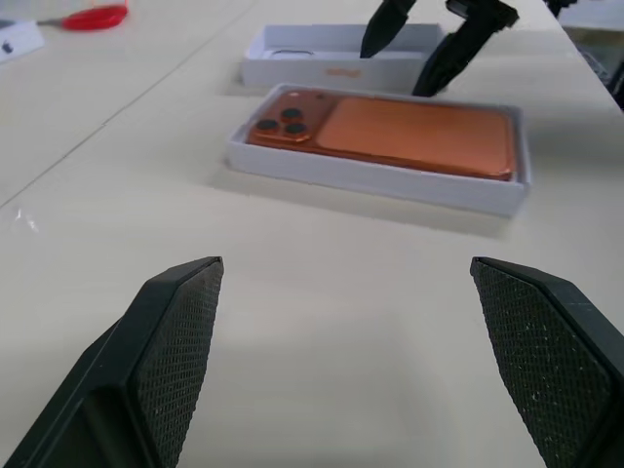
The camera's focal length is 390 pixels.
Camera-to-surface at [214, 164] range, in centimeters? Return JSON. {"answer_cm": 25.6}
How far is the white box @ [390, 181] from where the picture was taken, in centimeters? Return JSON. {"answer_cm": 21.5}
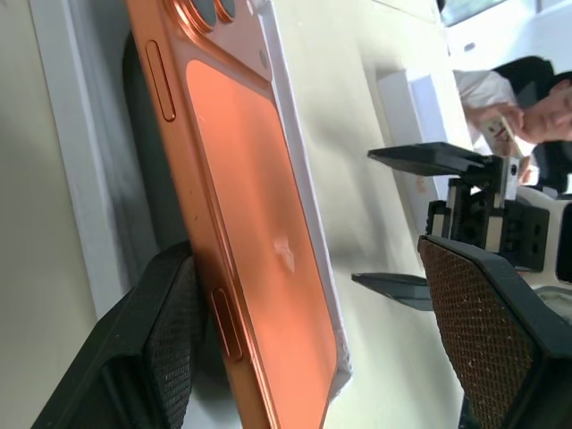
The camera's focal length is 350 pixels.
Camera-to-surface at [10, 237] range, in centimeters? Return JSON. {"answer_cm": 8.9}
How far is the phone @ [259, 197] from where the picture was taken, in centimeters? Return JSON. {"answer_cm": 11.3}
